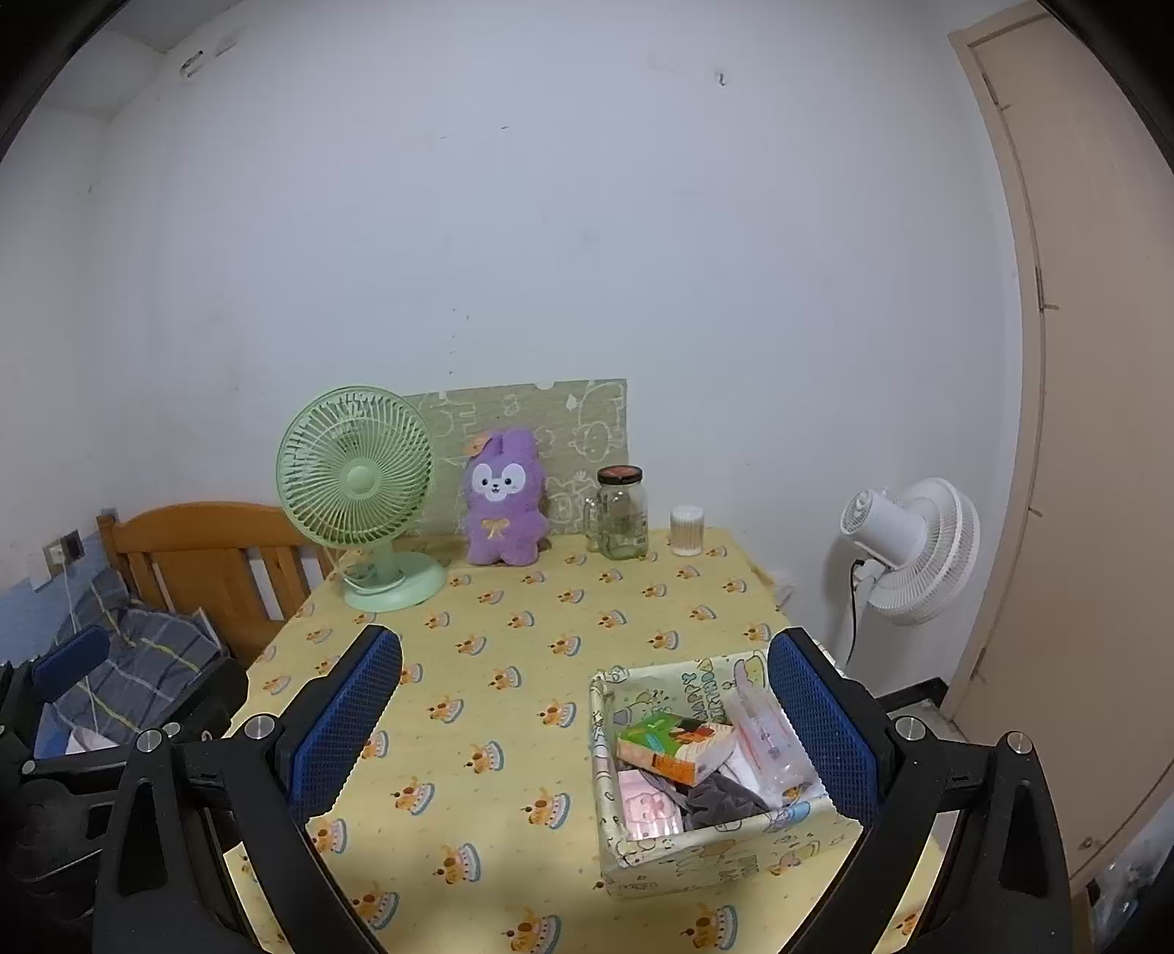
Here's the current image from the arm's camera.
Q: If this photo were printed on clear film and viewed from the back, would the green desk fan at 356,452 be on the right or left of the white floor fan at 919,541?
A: right
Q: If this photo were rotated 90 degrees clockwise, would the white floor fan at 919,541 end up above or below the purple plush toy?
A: below
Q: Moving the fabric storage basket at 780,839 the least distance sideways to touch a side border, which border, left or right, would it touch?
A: right
